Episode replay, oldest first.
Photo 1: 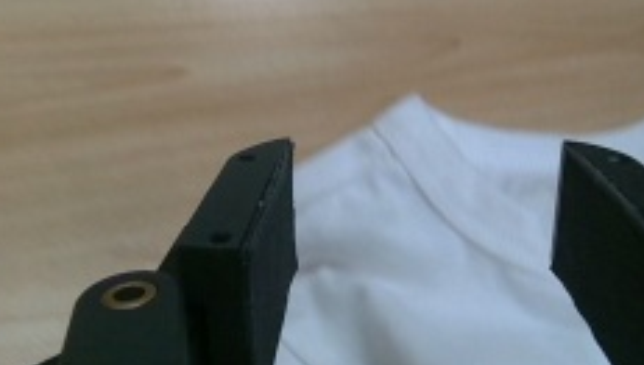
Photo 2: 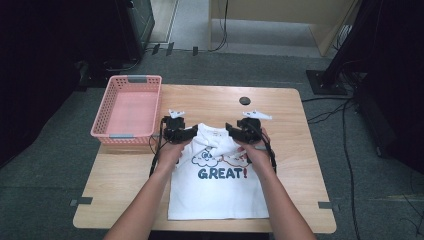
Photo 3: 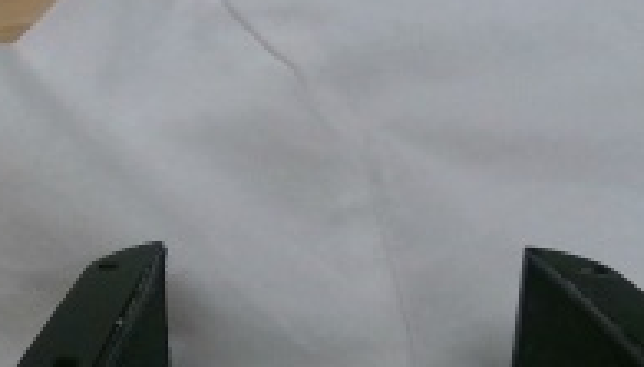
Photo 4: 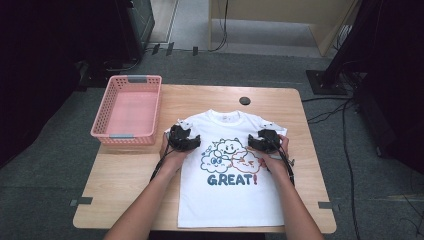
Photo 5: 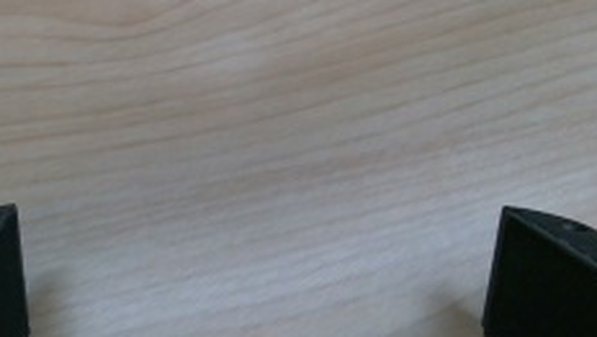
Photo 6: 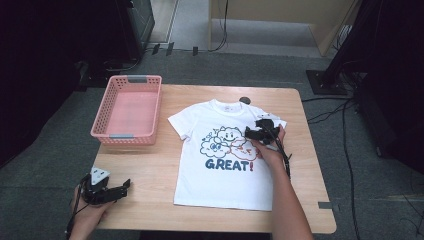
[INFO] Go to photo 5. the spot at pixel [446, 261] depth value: 114mm
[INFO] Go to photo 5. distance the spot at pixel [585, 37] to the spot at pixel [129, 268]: 122mm
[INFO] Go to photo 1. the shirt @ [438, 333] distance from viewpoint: 165mm
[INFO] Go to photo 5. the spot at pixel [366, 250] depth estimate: 112mm
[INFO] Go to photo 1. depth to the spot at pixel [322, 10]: 217mm
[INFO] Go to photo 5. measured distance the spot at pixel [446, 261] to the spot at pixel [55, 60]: 97mm
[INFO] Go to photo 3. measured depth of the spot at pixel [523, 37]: 153mm
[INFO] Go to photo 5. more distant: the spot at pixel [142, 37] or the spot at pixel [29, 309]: The spot at pixel [142, 37]
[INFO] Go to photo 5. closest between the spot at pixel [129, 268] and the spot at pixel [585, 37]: The spot at pixel [129, 268]
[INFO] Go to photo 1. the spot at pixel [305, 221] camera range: 177mm
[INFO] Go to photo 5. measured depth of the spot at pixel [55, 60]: 127mm
